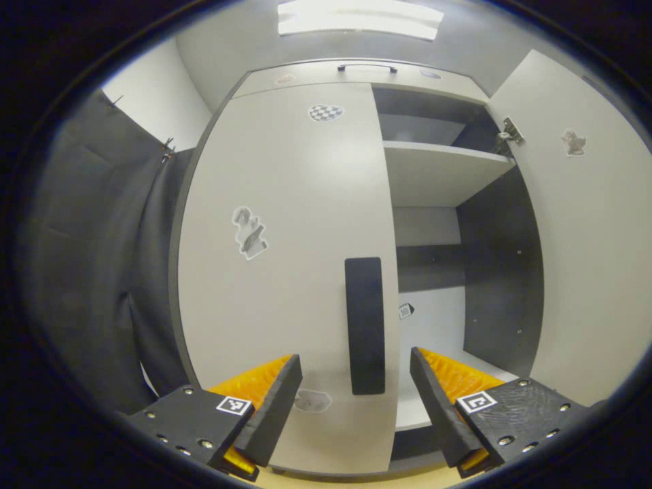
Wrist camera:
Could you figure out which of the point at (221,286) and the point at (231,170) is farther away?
The point at (231,170).
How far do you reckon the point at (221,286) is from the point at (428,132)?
552 mm.
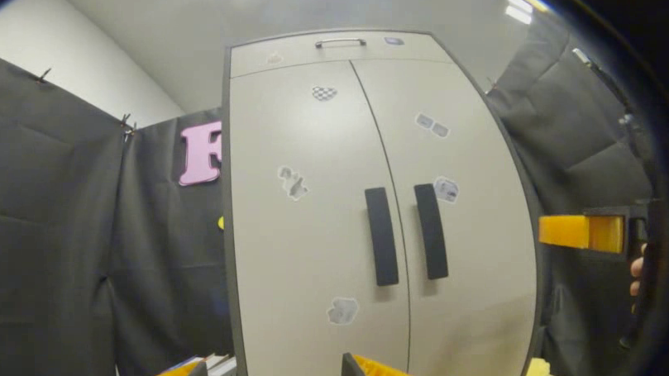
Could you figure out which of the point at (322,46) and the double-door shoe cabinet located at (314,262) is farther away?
The point at (322,46).
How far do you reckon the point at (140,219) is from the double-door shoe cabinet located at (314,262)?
915 mm.
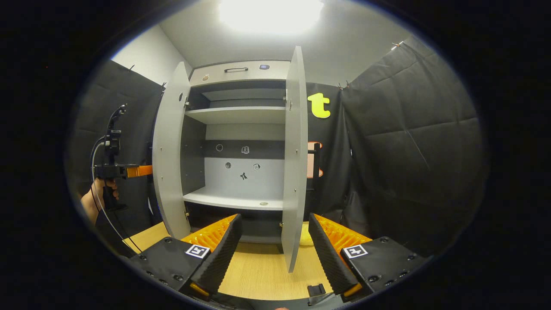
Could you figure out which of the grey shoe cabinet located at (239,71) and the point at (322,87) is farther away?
The point at (322,87).
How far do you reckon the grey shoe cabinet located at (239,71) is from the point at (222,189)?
739 mm.
